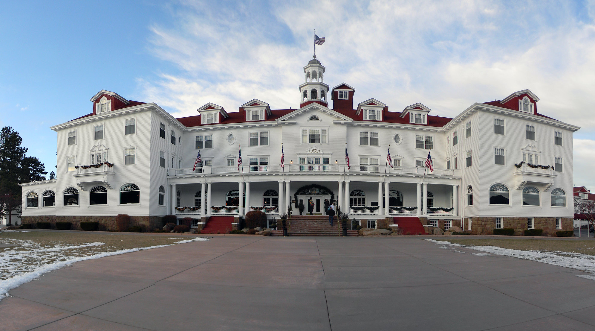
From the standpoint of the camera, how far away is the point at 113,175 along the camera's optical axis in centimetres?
3650

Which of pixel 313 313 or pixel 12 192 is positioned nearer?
pixel 313 313

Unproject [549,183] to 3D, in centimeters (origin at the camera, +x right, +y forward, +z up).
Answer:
(2349, 3603, -163)

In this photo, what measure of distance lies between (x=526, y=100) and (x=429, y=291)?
37.0 metres

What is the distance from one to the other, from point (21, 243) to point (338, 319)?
1777 centimetres

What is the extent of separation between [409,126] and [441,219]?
34.4ft

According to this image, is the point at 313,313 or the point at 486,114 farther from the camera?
the point at 486,114

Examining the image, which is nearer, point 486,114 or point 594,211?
point 486,114

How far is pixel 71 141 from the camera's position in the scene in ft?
132

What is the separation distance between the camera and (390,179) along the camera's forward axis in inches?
1442

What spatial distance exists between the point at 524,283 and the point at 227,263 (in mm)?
8195

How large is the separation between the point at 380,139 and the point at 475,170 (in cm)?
1023

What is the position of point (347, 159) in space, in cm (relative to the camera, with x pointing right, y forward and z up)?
(454, 3533, 53)

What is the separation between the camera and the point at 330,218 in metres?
32.9

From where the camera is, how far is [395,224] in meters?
34.8

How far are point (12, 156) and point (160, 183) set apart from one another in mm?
35587

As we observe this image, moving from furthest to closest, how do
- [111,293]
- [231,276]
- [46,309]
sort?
[231,276] → [111,293] → [46,309]

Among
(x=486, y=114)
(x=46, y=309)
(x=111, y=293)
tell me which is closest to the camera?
(x=46, y=309)

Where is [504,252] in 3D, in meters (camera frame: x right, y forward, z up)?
(8.20, 15.33, -3.44)

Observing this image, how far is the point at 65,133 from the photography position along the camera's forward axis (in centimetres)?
4077

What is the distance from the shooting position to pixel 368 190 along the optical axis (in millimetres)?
40805

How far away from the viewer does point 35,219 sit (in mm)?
40278

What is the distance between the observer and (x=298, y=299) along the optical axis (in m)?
7.81
